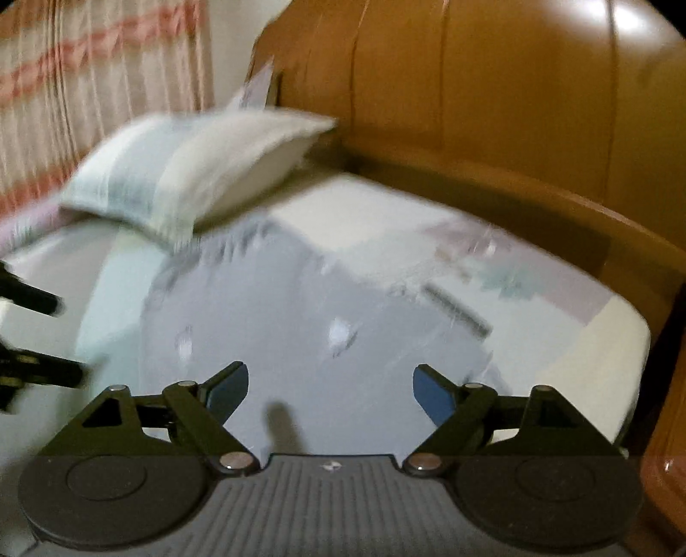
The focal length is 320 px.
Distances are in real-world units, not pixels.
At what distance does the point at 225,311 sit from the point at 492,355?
0.646 ft

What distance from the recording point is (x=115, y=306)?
297 millimetres

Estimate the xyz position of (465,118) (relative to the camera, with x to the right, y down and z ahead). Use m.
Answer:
(0.173, -0.235, 0.352)

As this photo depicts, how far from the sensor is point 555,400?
0.241 ft

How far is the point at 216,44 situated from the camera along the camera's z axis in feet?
5.777

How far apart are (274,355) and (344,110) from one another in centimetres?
60.3

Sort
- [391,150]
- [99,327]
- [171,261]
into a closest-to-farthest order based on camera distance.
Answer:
[99,327] < [171,261] < [391,150]

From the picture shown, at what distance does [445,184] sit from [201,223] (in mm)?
356

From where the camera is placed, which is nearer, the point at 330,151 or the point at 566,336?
the point at 566,336

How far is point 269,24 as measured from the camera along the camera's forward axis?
101.0 cm

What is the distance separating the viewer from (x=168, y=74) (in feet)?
5.571

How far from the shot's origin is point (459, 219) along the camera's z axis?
0.384 m

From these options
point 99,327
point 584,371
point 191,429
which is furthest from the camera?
point 99,327

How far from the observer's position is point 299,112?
0.804m

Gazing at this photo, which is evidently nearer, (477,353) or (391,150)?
(477,353)

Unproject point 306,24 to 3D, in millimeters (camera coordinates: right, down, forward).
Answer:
(-85, -802, 691)

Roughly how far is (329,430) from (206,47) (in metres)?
2.671

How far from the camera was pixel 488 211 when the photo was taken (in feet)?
1.201

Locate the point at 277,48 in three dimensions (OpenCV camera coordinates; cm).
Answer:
(-21.7, -92.1, 92.1)

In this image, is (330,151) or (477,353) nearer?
(477,353)

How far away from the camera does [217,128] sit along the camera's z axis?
45.0 cm

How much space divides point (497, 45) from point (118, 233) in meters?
0.692

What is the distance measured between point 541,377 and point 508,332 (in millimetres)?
45
